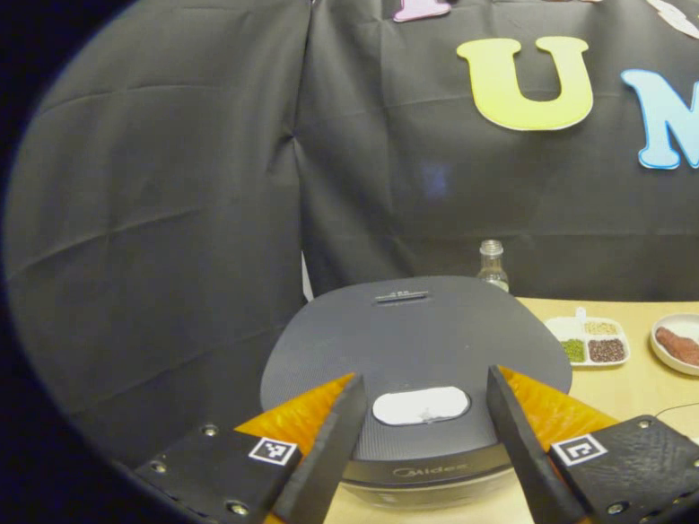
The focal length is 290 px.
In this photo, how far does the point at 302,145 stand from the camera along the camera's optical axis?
0.861m

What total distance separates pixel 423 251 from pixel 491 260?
12.45 inches

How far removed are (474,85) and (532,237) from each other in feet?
1.538

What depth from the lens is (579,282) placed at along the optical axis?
55.6cm

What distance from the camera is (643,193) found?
381mm

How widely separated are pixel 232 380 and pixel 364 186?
785 millimetres

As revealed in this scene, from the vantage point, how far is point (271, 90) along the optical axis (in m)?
0.762

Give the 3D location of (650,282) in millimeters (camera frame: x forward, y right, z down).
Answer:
(425, 759, 83)

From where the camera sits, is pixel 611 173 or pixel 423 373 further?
pixel 611 173

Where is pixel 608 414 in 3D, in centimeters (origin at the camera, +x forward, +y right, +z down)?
(20.9, 31.7, 25.3)

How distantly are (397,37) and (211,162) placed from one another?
0.680 meters

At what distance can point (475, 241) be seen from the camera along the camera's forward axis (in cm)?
67.2

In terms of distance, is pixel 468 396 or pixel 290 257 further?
pixel 290 257

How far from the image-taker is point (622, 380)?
0.248 meters

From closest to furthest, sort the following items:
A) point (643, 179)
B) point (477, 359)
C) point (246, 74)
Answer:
1. point (477, 359)
2. point (643, 179)
3. point (246, 74)

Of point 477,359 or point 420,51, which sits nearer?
point 477,359

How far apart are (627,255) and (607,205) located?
162mm

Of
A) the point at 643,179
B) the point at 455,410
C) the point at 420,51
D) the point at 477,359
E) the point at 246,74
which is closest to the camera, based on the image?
the point at 455,410

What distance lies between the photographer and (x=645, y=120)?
1.004 feet

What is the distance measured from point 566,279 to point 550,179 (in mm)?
302

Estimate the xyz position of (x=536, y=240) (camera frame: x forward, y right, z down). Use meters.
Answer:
(0.585, 0.450, -0.057)

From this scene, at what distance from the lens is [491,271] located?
1.488ft

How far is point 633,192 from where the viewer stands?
0.400m
